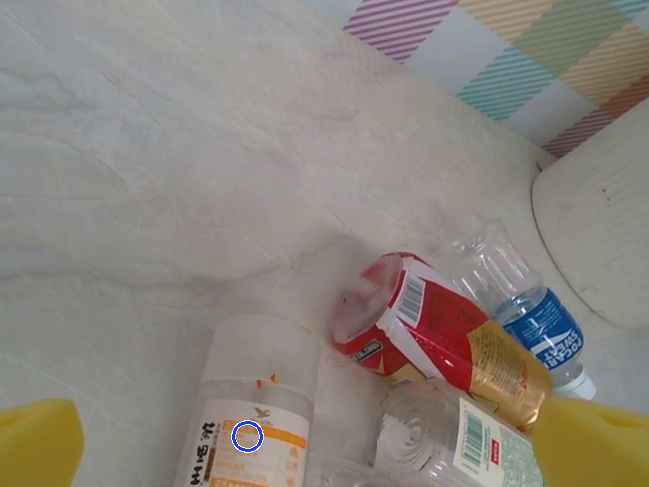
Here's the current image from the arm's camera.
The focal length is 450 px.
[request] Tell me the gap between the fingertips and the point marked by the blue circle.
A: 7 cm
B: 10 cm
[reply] B
